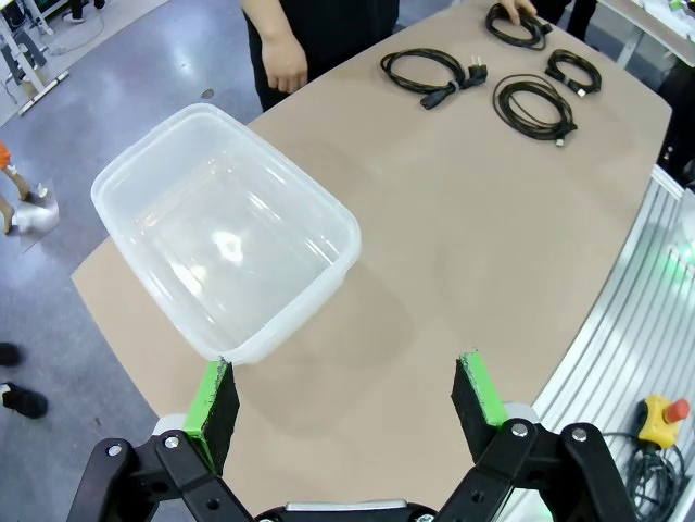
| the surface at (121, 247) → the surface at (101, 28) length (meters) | 3.46 |
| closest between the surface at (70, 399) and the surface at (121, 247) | surface at (121, 247) |
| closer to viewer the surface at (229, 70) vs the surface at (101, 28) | surface at (229, 70) |
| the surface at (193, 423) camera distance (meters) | 0.10 |
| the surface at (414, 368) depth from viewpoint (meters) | 0.46 |
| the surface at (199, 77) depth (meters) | 2.04 |
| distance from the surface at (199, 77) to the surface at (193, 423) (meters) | 2.41 |
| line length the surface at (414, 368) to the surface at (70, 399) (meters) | 1.52 |
